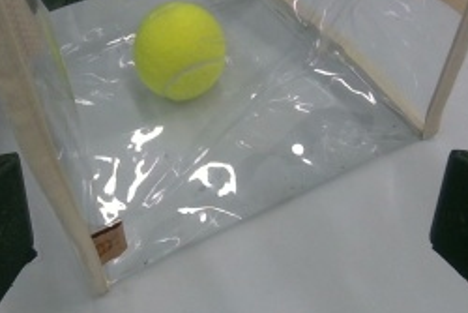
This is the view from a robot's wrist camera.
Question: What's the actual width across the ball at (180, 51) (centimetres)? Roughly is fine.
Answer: 6

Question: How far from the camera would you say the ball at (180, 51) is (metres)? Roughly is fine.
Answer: 0.27

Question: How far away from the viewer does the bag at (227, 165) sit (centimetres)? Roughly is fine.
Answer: 28

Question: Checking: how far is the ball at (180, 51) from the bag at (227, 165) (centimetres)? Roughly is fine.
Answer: 8

